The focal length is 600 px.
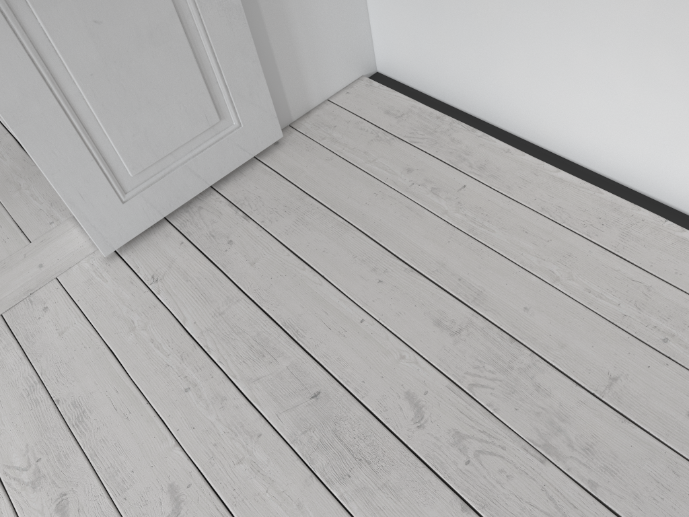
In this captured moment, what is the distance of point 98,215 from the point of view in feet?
5.35

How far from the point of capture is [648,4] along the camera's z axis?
4.15 ft

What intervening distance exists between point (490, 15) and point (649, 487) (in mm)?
1200

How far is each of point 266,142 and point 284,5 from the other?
0.41 metres

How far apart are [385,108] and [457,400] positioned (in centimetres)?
107

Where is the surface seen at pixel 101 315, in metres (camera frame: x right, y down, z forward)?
(-0.66, 0.16, 1.61)

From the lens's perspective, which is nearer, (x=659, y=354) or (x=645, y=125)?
(x=659, y=354)

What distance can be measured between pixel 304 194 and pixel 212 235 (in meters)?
0.29

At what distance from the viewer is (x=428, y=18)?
1.80m

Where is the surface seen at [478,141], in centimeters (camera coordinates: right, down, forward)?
(40, -35, 180)

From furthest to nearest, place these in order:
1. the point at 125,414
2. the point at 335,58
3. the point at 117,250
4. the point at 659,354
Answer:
the point at 335,58
the point at 117,250
the point at 125,414
the point at 659,354

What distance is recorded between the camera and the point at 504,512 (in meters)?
1.11

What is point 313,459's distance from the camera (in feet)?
4.09

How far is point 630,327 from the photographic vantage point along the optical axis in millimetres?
1314

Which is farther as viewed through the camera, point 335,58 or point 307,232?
point 335,58

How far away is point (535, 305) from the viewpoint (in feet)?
4.57

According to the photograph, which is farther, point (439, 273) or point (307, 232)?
point (307, 232)

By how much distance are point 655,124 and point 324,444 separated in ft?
3.52

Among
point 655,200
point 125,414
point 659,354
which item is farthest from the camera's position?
point 655,200

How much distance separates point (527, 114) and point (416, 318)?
0.73 metres

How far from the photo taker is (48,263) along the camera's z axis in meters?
1.77

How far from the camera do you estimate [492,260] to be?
4.91 feet

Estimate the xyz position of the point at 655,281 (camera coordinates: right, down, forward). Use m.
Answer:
(0.72, 0.06, 1.38)
